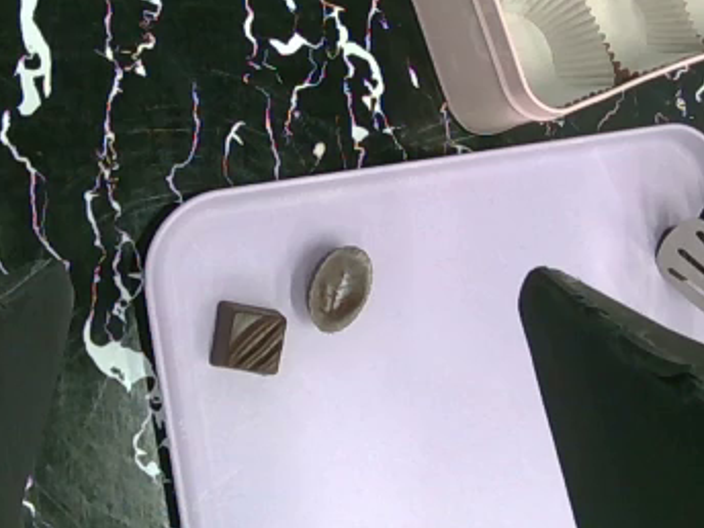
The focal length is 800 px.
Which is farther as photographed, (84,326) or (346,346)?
(346,346)

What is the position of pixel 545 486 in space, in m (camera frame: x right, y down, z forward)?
(0.090, 0.103, 0.393)

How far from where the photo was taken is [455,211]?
14.67 inches

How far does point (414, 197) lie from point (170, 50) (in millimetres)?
126

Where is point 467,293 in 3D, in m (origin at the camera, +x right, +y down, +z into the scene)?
(0.053, 0.013, 0.376)

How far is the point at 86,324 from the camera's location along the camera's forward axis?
30.9 centimetres

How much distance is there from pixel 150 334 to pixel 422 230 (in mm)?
129

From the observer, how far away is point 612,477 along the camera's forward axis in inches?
4.46

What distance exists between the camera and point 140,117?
12.48 inches

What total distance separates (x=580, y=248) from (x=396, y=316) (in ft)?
0.348

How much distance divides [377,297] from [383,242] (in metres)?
0.025

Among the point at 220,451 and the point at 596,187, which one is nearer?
the point at 220,451

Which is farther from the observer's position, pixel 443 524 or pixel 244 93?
pixel 443 524

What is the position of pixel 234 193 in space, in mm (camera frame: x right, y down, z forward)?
(-48, -29, 321)

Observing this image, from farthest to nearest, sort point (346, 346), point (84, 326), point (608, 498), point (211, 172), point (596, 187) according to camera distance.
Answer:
point (596, 187) > point (346, 346) > point (211, 172) > point (84, 326) > point (608, 498)

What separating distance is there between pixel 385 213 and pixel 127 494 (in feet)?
0.517

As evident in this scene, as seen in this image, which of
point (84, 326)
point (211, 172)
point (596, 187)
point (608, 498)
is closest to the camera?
point (608, 498)

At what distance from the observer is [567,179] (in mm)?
399

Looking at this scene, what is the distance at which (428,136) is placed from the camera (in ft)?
1.216

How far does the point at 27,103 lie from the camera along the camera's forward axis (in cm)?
29.9

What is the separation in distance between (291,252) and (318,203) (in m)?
0.024

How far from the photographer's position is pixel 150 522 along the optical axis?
320 millimetres

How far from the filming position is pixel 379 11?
360mm
